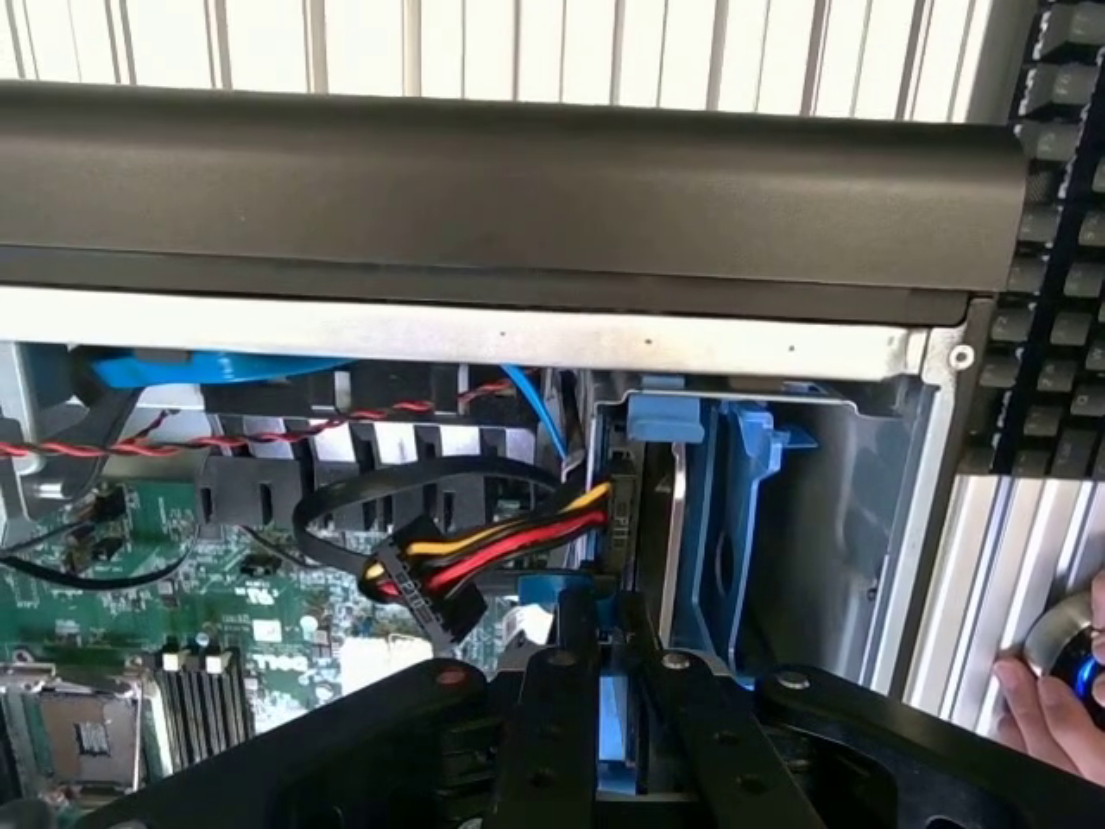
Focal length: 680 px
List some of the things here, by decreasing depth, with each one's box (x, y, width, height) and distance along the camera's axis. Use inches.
green motherboard: [0, 482, 509, 250], 13.1 in
blue flat cable: [501, 364, 67, 95], 7.5 in
blue plastic drive bracket: [673, 401, 144, 273], 7.2 in
blue plastic drive bracket: [627, 375, 77, 69], 5.9 in

